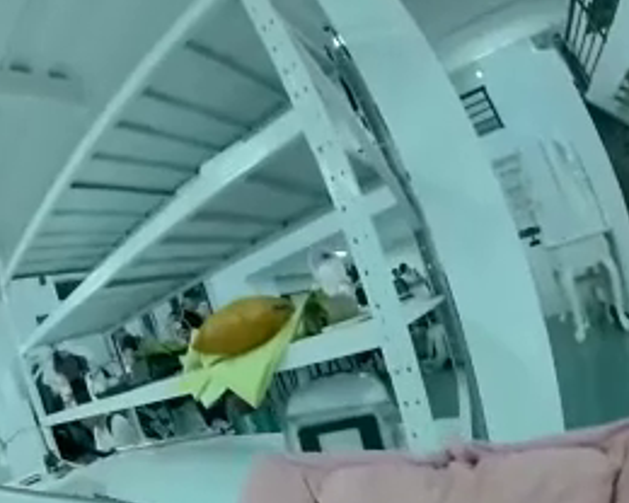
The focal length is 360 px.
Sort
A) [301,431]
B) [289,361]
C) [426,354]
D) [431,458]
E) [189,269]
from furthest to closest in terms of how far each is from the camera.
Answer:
1. [426,354]
2. [189,269]
3. [301,431]
4. [289,361]
5. [431,458]

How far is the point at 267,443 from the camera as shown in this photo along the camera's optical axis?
53.25 inches

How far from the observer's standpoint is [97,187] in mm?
1302

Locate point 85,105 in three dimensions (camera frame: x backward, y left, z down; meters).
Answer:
(-1.938, 1.292, -0.951)

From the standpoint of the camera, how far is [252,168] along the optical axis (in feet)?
2.56

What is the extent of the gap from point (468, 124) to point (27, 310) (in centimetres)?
513.0

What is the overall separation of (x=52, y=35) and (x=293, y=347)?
6.702 feet

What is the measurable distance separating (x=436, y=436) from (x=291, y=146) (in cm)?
61.6

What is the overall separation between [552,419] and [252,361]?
79.2cm

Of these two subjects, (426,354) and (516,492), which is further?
(426,354)

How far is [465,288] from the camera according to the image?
971mm

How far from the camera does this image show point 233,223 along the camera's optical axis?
3.732 ft

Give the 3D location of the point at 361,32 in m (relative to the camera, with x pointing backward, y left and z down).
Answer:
(-1.111, -0.159, -0.664)

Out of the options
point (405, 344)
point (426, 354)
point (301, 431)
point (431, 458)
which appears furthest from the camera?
point (426, 354)

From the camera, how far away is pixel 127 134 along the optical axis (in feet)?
3.66

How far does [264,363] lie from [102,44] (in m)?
2.07

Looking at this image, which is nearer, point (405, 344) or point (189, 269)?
point (405, 344)

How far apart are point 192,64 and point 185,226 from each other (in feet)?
1.51

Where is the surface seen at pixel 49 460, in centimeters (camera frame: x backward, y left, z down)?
(-111.8, 113.1, 85.8)

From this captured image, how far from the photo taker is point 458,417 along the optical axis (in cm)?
101.8

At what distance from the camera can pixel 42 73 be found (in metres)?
1.72

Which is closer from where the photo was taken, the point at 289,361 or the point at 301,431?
the point at 289,361

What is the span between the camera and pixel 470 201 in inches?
38.41
